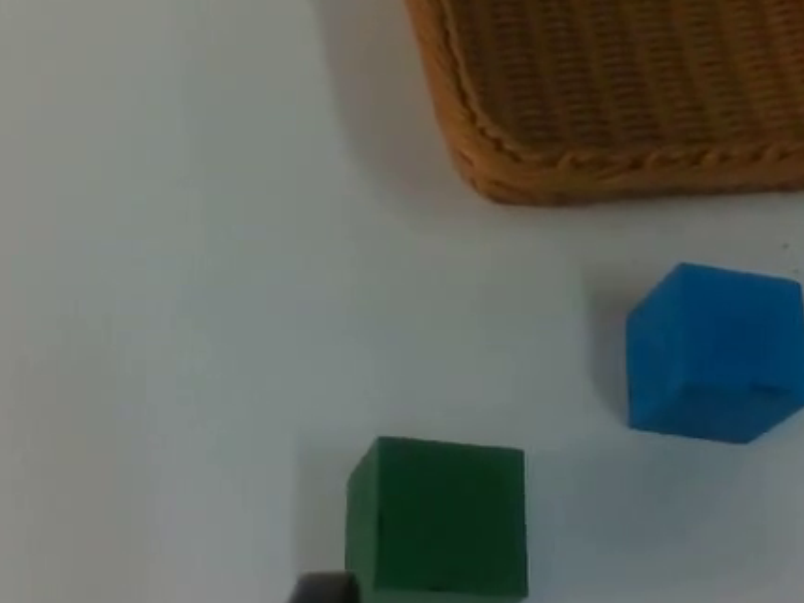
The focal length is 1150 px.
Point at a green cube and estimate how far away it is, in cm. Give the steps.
Pixel: (437, 525)
Edges: (345, 529), (525, 529)
Span in the image = 525 - 345 = 180 px
Physical span ≈ 6.1 cm
Distance = focal length * physical span / span in the image = 1150 * 6.1 / 180 = 39.0 cm
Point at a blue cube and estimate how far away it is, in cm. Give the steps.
Pixel: (718, 349)
Edges: (718, 268), (718, 441)
Span in the image = 441 - 268 = 173 px
Physical span ≈ 6.8 cm
Distance = focal length * physical span / span in the image = 1150 * 6.8 / 173 = 45.2 cm
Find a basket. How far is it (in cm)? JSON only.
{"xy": [536, 167], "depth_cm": 40.7}
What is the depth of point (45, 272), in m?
0.413
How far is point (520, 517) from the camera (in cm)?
36.5
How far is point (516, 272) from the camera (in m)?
0.462
